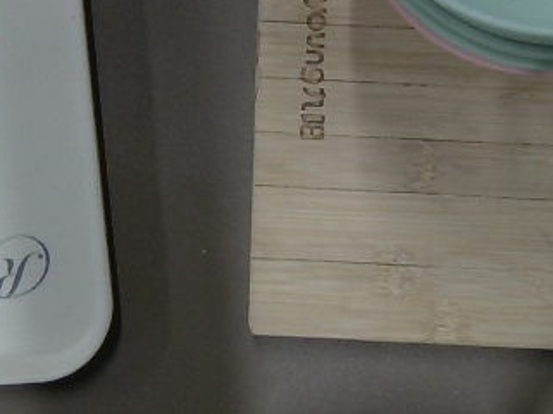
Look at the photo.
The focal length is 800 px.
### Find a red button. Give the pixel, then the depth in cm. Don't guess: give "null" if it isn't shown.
null

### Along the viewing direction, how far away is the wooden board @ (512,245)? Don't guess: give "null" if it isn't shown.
32.7cm

